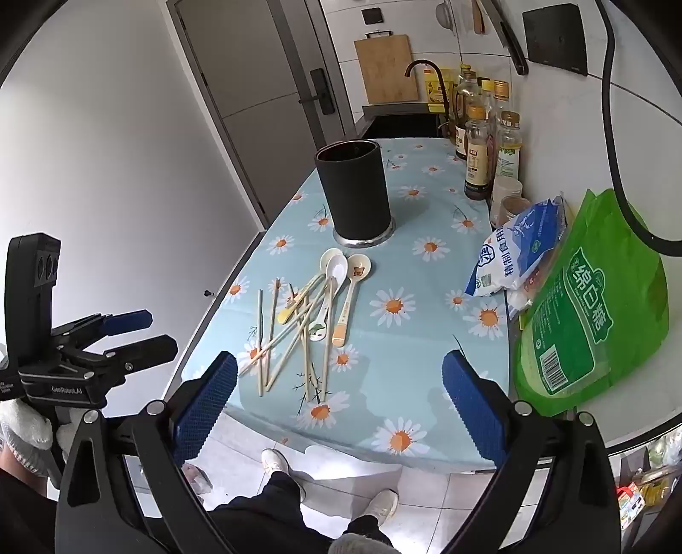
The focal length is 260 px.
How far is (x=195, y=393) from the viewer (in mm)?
77

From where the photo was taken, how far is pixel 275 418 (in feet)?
0.956

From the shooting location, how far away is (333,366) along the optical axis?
325 mm

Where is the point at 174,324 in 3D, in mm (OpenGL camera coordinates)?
(-1045, -268, -1428)

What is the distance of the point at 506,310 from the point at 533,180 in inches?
9.22

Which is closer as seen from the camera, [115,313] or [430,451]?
[430,451]

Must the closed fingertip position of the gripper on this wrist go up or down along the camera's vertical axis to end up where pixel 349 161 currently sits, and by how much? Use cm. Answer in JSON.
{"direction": "up", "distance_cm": 21.1}

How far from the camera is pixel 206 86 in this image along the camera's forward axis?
1.173 meters

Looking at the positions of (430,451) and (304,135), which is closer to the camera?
(430,451)

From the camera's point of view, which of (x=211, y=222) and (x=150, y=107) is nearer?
(x=150, y=107)

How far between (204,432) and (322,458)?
116.2 centimetres

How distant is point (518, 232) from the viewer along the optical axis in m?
0.284

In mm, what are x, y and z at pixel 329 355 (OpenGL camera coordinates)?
(-11, -95, -337)

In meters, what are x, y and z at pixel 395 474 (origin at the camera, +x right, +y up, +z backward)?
(0.241, -0.802, -0.861)

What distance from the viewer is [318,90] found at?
44.09 inches

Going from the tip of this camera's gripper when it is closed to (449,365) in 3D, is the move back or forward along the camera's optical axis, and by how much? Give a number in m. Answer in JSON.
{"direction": "back", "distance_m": 0.026}

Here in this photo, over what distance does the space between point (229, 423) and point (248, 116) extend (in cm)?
180.5

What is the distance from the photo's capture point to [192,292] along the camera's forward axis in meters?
1.562

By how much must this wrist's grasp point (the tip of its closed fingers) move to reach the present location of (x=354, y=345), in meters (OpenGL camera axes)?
(0.021, -0.046, -0.209)

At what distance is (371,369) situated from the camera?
31.1 centimetres

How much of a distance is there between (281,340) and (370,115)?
47.90 inches

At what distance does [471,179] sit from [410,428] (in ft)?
1.528

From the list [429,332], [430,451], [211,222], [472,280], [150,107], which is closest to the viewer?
[430,451]

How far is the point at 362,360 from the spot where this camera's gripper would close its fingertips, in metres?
0.204

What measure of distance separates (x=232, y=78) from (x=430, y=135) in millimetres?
1205

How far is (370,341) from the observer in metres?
0.337

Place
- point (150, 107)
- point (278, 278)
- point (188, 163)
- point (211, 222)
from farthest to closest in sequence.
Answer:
point (211, 222) → point (188, 163) → point (150, 107) → point (278, 278)
